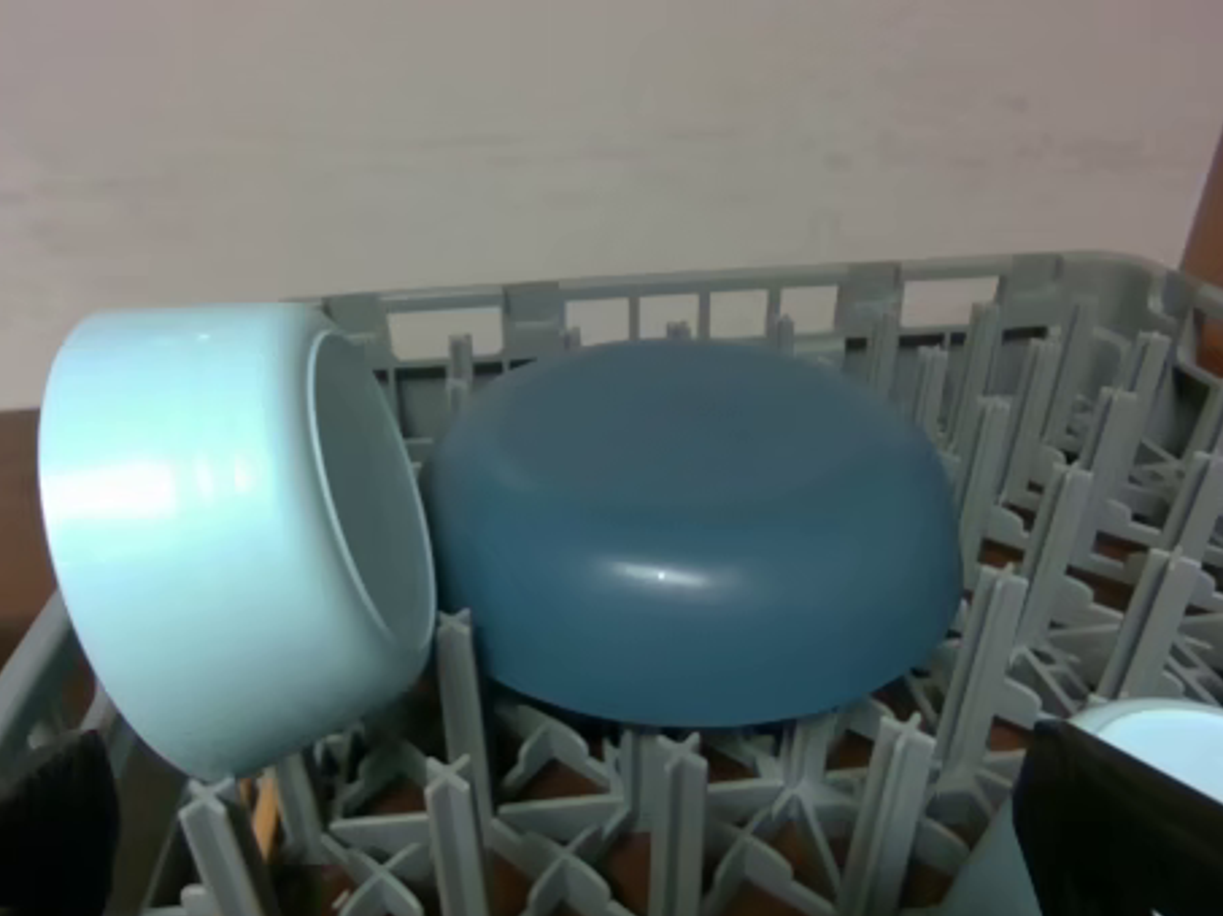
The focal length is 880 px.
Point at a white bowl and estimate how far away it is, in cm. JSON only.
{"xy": [230, 495], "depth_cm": 16.5}
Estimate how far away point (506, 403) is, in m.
0.315
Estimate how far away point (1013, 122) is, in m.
0.584
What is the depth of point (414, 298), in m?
0.460
